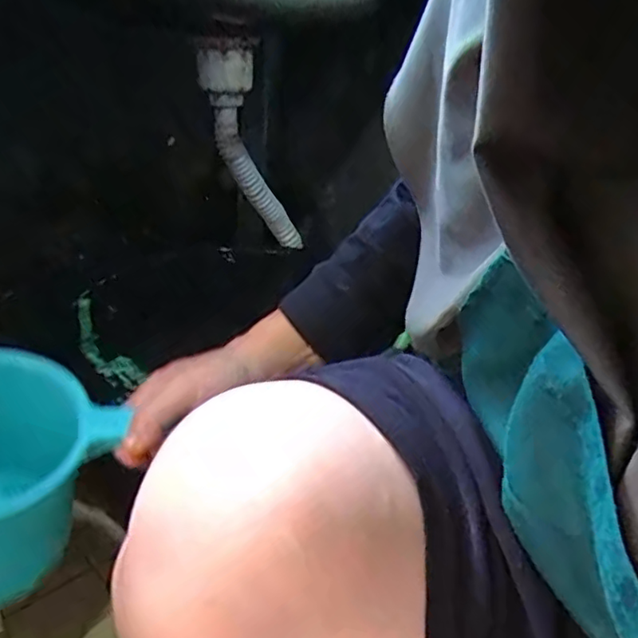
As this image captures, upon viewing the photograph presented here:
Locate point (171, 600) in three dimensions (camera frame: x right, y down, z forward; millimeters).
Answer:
(-50, 94, 204)

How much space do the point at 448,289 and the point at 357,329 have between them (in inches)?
7.03

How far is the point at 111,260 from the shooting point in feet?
3.439

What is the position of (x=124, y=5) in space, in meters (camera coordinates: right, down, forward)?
(-0.202, -0.326, 0.632)

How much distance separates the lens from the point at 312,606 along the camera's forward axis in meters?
0.202

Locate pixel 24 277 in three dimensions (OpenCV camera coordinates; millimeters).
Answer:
(-470, -67, 968)

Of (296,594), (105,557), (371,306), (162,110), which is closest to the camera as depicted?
(296,594)

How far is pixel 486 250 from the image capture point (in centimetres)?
25.2

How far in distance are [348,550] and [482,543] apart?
6.3 centimetres

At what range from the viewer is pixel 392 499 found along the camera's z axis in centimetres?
22.4

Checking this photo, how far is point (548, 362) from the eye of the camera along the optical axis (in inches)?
8.36

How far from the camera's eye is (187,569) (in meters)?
0.204

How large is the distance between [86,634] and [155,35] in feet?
2.296

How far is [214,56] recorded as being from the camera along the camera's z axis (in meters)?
0.736

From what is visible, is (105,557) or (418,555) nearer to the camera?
(418,555)

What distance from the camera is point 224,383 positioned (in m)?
0.413

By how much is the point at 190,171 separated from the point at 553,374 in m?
0.988

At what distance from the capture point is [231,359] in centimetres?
41.5

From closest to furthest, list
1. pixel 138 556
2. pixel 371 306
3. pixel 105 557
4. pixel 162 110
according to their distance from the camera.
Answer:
pixel 138 556
pixel 371 306
pixel 105 557
pixel 162 110

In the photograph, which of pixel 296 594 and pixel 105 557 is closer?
pixel 296 594

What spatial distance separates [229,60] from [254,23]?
0.055 metres

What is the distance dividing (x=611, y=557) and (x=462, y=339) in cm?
10.8
